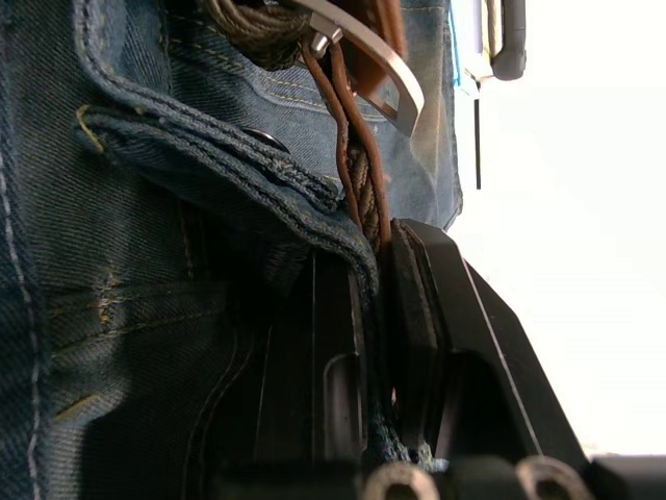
1. Would you say the point at (607, 421) is behind the point at (81, 484), depth-wise, from the camera's view? (Y/N)
Y
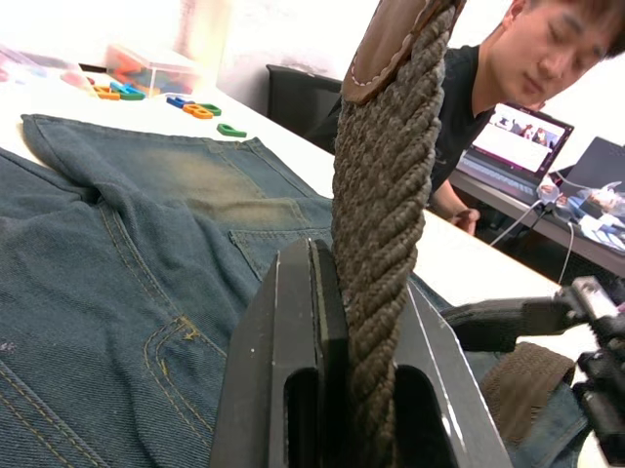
2. Would you say the braided belt located at (380, 244) is behind the point at (205, 370), depth-wise, from the camera's view? (Y/N)
N
